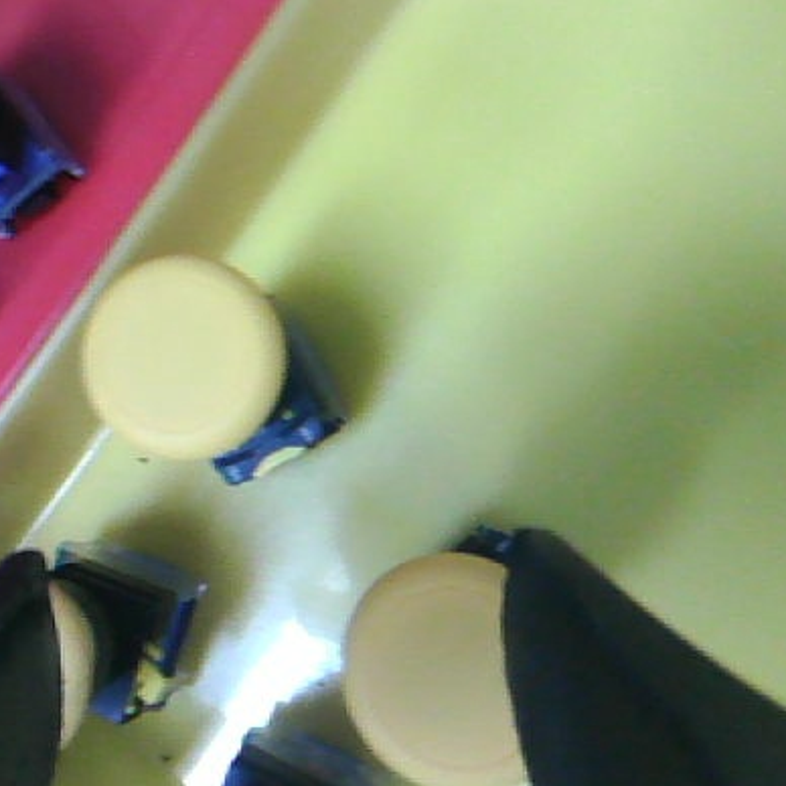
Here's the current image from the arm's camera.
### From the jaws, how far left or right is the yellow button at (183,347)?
Left by 1.9 cm.

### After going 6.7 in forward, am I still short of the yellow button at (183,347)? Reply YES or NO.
NO.

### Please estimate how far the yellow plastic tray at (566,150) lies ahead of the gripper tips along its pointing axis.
Approximately 15.1 cm.

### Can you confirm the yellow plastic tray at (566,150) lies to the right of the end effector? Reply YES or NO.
YES.

